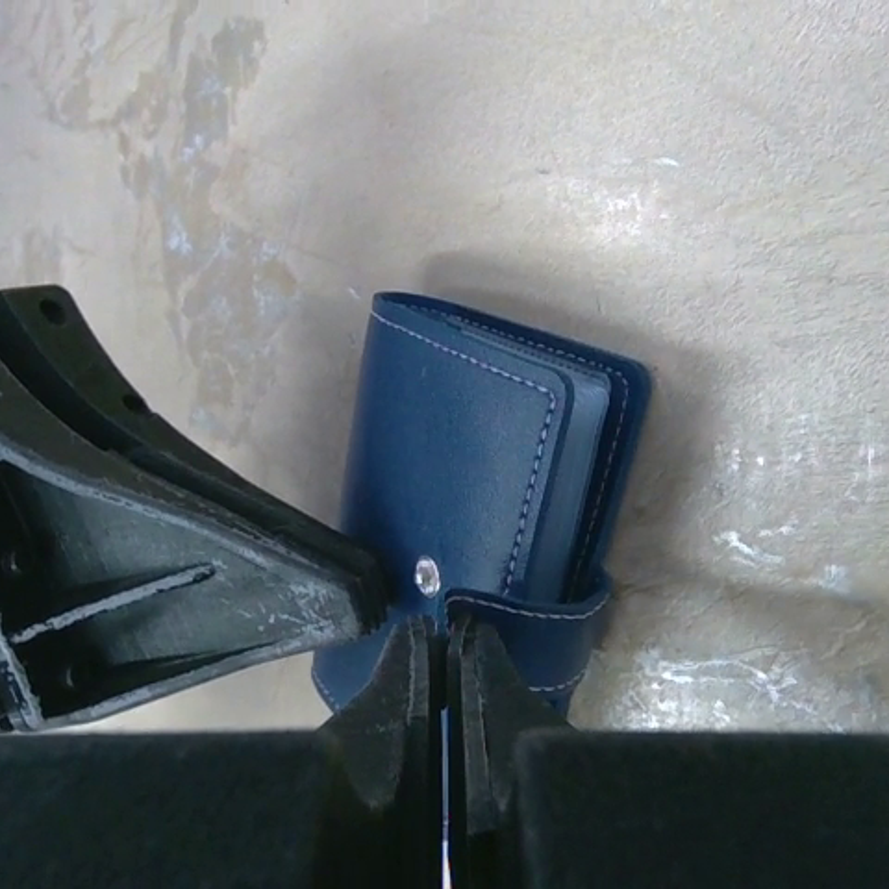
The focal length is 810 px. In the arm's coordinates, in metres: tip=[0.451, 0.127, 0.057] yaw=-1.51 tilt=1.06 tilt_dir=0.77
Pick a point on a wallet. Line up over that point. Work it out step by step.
Wallet: pixel (500, 408)
Spot straight below the gripper: (597, 616)
Offset right in the picture ≈ 0.001 m
Offset up in the picture ≈ 0.045 m
Picture right, in the arm's axes = (cos(yaw), sin(yaw)) = (cos(-1.51), sin(-1.51)) = (0.061, -0.998)
Picture up, in the arm's axes = (-sin(yaw), cos(yaw)) = (0.998, 0.061)
Move = offset right · picture right + offset up · picture up = 0.001 · (0.061, -0.998) + 0.045 · (0.998, 0.061) = (0.045, 0.002) m
Target = tip + move = (0.451, 0.127) + (0.045, 0.002) = (0.496, 0.129) m
Length of the move = √(0.045² + 0.002²) = 0.045 m
Already lined up (within 0.02 m)? 0.045 ≥ 0.02, so no
